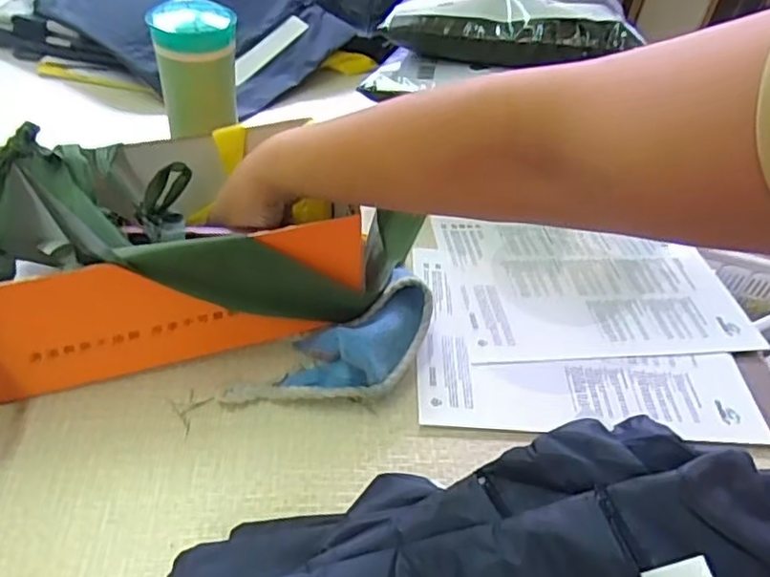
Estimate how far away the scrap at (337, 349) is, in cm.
51.3
